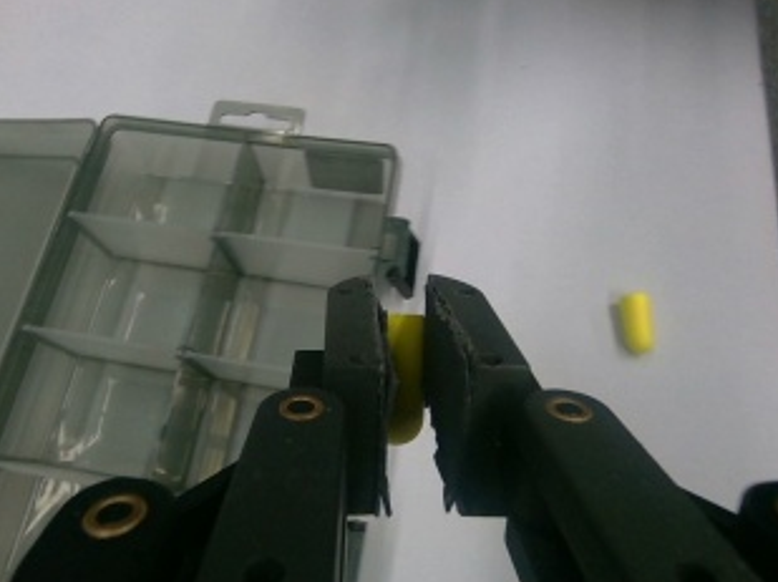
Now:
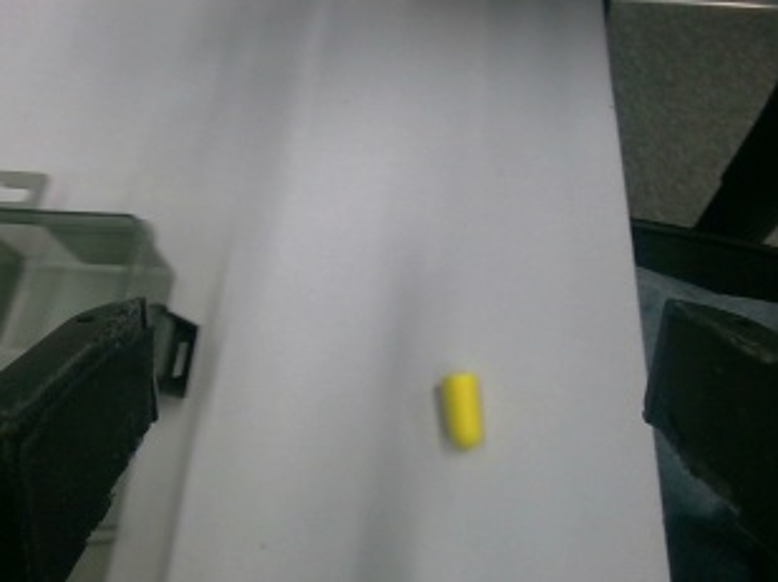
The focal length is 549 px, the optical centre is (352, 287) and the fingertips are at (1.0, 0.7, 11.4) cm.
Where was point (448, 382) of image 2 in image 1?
[626, 300]
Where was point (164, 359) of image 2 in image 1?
[405, 263]
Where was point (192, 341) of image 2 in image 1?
[417, 253]
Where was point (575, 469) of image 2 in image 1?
[728, 374]
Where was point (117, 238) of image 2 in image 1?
[365, 164]
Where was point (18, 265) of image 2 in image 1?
[261, 185]
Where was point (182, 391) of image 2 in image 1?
[410, 295]
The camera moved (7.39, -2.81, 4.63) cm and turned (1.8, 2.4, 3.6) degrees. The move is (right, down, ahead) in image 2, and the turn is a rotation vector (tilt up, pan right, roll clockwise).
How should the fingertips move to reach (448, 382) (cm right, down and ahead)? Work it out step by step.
Match in image 1: (626, 300)
Lens distortion: small
Corrected for the turn = (626, 300) rotated by (-1.8, -2.4, -3.6) degrees = (599, 301)
Disparity in x = 599 − 448 = 151 px
Pixels from centre = 599 − 352 = 247 px
Depth = (focal length × move right − pixels from centre × move ahead) / disparity = (549 × 7.39 − 247 × 4.63) / 151 = (4057.11 − 1143.61) / 151 = 2913.5 / 151 = 19.3 cm
Right of the camera = (x − centre x) × depth / focal length = (448 − 352) × 19.3 / 549 = 3.4 cm
Down from the camera = (y − centre y) × depth / focal length = (382 − 287) × 19.3 / 549 = 3.3 cm
From the fingertips = (right, down, depth) − fingertips = (3.4, 3.3, 19.3) − (1.0, 0.7, 11.4) = (2.4, 2.6, 7.9) cm
Between the fingers? no
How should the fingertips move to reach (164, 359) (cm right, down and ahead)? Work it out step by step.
Match in image 1: (405, 263)
Lens distortion: small
Corrected for the turn = (405, 263) rotated by (-1.8, -2.4, -3.6) degrees = (381, 278)
Disparity in x = 381 − 164 = 217 px
Pixels from centre = 381 − 352 = 29 px
Depth = (focal length × move right − pixels from centre × move ahead) / disparity = (549 × 7.39 − 29 × 4.63) / 217 = (4057.11 − 134.27) / 217 = 3922.84 / 217 = 18.1 cm
Right of the camera = (x − centre x) × depth / focal length = (164 − 352) × 18.1 / 549 = -6.2 cm
Down from the camera = (y − centre y) × depth / focal length = (359 − 287) × 18.1 / 549 = 2.4 cm
From the fingertips = (right, down, depth) − fingertips = (-6.2, 2.4, 18.1) − (1.0, 0.7, 11.4) = (-7.2, 1.7, 6.7) cm
Between the fingers? no
